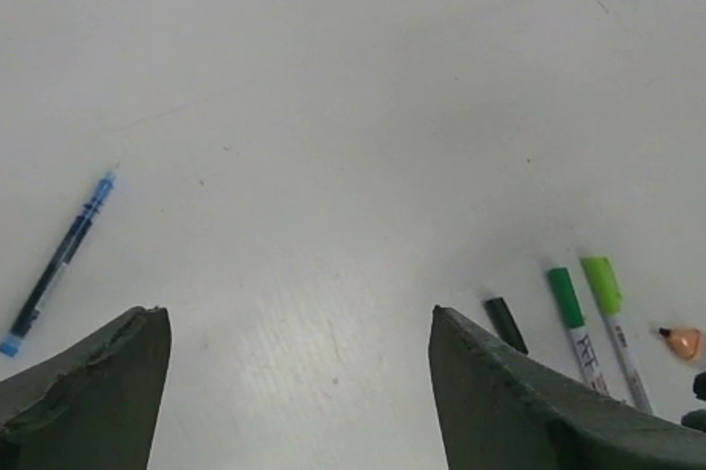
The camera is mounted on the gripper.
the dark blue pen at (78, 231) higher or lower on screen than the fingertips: higher
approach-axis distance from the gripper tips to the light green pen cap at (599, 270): 6.9 inches
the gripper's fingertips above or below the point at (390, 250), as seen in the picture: below
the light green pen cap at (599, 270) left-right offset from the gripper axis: 8.1 inches to the right
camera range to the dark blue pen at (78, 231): 13.6 inches
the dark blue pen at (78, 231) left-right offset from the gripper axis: 4.9 inches to the left
